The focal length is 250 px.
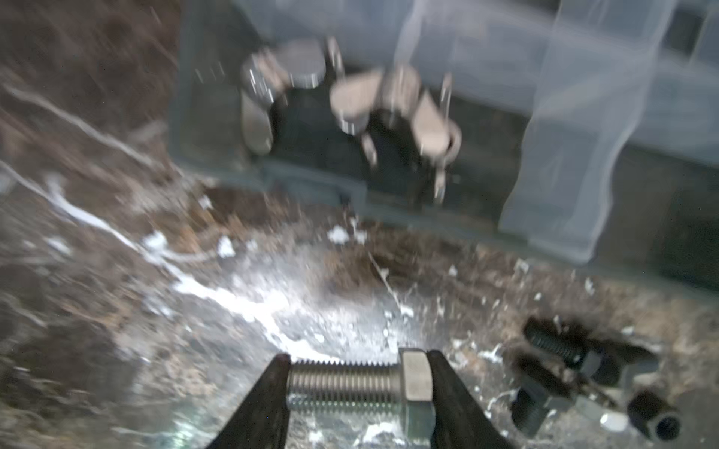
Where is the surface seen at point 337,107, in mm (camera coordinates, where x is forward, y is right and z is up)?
(109, -9, 46)

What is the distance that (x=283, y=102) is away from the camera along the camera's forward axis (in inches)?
4.92

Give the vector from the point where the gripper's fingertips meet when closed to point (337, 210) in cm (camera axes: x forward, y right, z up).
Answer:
(4.4, -1.2, 5.7)

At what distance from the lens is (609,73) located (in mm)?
84

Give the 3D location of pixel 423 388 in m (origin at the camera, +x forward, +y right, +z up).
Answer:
(0.077, 0.020, -0.047)

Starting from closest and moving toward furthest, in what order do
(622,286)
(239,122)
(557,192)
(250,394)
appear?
(250,394) < (557,192) < (239,122) < (622,286)

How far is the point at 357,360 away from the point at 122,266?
0.14 metres

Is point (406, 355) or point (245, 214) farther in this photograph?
point (245, 214)

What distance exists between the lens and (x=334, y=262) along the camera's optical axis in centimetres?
14.3

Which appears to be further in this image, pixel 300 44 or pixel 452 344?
pixel 452 344

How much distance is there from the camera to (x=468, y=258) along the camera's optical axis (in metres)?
0.14

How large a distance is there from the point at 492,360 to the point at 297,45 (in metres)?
0.19

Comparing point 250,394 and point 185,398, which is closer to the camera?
point 250,394

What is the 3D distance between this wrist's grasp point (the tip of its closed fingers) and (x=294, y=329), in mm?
64

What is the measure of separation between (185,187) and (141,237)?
0.121ft

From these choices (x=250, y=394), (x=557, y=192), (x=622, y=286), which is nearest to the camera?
(x=250, y=394)

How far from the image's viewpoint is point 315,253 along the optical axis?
142mm

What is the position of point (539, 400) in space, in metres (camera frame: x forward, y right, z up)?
(0.133, 0.095, -0.087)

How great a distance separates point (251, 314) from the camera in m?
0.15

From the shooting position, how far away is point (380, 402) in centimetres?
8.3

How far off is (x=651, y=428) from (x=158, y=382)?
286 millimetres

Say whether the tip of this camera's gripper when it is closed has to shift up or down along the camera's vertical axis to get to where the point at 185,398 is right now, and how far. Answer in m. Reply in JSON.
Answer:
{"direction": "down", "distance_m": 0.048}

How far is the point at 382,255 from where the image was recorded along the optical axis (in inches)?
5.61

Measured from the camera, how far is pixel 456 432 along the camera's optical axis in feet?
0.21

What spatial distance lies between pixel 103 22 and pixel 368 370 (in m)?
0.20

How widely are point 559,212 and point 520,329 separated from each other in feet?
0.27

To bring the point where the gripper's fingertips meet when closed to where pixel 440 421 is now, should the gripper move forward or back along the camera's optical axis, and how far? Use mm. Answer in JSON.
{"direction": "back", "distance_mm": 21}
